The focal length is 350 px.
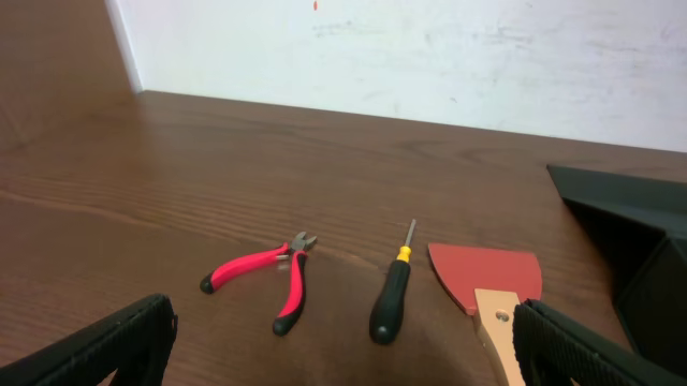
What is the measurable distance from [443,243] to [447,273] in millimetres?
53

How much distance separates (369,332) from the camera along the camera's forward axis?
26.3cm

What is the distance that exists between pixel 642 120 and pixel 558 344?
0.607 meters

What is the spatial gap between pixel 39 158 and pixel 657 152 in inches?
34.74

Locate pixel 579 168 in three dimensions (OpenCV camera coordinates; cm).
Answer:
(31.8, -3.4, 47.2)

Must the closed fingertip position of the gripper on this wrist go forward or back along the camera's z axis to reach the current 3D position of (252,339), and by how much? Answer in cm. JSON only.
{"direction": "forward", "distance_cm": 16.2}

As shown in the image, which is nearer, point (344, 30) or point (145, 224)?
point (145, 224)

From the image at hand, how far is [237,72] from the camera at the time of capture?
0.618m

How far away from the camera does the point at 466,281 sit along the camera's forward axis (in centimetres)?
29.2

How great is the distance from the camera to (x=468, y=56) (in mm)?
517

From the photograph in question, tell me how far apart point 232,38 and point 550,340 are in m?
0.633

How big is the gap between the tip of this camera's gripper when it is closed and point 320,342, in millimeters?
180

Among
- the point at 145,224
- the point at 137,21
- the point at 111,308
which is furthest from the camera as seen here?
the point at 137,21

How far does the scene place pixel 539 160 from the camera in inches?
19.34

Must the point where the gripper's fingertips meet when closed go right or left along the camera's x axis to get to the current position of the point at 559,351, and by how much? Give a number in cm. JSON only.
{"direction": "right", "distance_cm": 4.8}

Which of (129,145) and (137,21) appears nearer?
(129,145)

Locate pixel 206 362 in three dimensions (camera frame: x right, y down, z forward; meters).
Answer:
(-0.097, 0.118, 0.241)

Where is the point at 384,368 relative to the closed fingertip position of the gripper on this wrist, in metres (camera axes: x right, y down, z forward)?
(0.028, 0.088, 0.146)

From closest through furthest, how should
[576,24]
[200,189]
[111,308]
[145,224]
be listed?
[111,308], [145,224], [200,189], [576,24]

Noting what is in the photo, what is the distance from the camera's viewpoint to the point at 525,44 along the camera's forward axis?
0.491 meters

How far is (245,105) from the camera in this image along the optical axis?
24.98 inches

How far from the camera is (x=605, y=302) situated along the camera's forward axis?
11.52 inches

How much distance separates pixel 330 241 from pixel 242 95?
0.413 metres

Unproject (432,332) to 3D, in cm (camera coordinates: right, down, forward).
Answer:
(6.5, 10.6, 26.5)

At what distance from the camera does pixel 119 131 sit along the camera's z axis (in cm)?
53.7

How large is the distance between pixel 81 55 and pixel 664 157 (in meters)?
0.909
